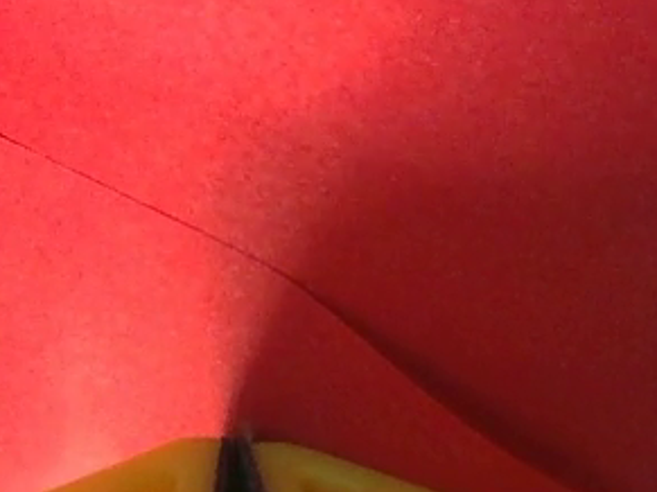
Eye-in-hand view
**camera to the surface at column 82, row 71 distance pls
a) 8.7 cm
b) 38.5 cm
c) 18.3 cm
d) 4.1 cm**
a

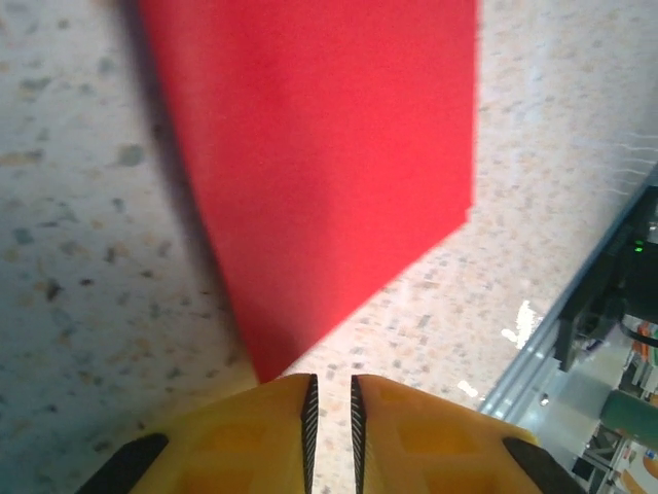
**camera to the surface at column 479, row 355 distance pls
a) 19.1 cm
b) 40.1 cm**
a

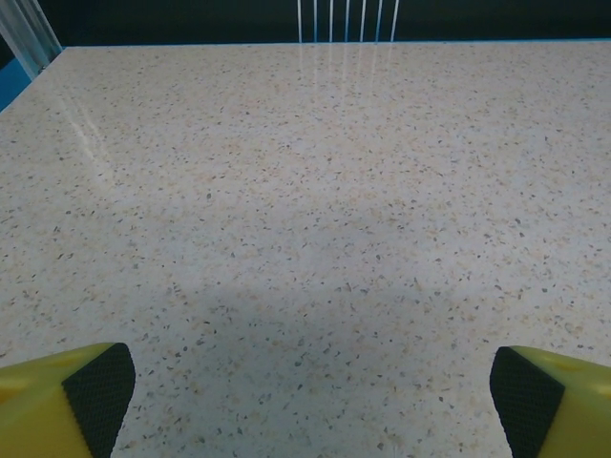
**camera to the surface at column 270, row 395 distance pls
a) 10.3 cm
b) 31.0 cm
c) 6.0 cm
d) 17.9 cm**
d

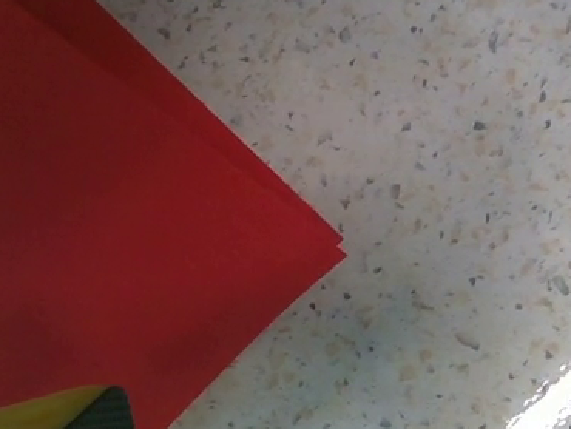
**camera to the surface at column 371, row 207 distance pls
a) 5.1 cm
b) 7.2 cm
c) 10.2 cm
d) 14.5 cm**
d

